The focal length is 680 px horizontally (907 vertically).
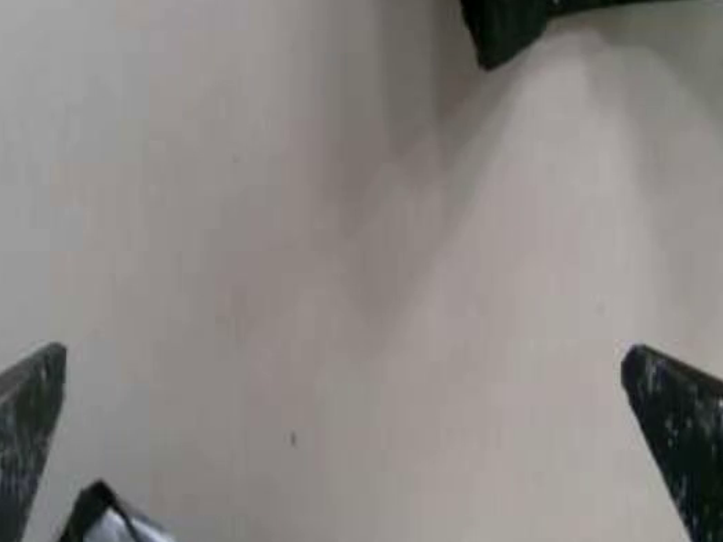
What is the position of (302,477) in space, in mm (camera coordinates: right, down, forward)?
(-45, 115, 493)

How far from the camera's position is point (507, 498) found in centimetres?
51.5

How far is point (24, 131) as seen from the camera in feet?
1.304

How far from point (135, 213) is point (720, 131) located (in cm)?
36.3

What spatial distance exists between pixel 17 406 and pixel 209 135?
32.0 centimetres

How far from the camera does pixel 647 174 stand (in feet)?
1.472

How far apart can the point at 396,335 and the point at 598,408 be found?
0.502ft

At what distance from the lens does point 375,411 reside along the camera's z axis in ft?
1.578

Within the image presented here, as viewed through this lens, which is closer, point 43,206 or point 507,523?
point 43,206

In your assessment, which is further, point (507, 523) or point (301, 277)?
point (507, 523)

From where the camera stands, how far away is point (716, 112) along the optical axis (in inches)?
17.36

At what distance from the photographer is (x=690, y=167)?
449 millimetres

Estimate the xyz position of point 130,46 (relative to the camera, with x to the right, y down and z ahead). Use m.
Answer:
(-0.136, -0.099, 0.391)

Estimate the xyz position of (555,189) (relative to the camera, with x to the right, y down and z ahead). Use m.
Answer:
(0.119, -0.037, 0.445)

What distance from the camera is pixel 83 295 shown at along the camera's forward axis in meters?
0.432

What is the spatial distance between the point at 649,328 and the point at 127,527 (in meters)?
0.355

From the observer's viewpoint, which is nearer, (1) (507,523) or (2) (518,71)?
(2) (518,71)

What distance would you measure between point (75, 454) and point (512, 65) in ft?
1.169

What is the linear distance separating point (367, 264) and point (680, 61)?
204 mm

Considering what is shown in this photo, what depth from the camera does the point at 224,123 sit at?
0.410 m

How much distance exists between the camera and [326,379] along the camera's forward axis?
46.9 centimetres
